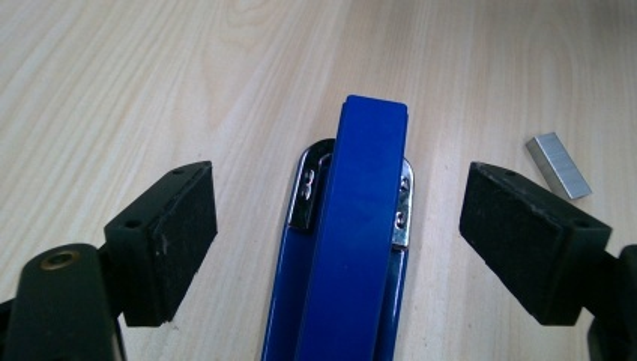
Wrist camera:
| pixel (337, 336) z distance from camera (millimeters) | 100 |
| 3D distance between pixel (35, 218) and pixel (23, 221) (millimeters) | 5 |
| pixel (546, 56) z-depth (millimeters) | 202 |
